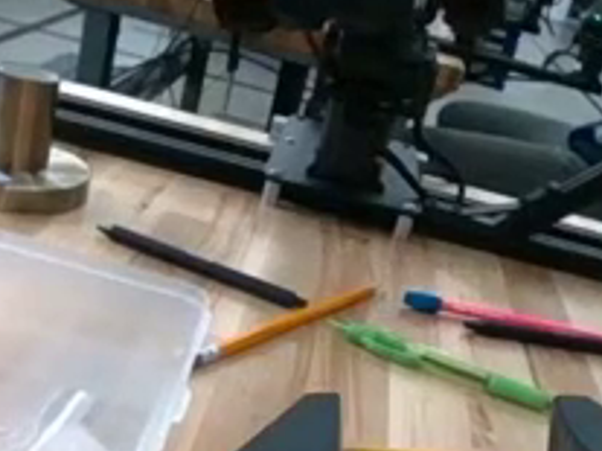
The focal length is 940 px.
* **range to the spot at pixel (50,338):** 48 centimetres
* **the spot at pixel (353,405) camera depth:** 48 centimetres
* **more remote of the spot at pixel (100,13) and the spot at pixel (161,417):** The spot at pixel (100,13)
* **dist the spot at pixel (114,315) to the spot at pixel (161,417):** 10 centimetres
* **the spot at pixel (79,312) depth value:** 49 centimetres
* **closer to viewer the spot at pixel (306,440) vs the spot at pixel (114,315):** The spot at pixel (306,440)
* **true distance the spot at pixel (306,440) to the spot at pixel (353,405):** 40 centimetres
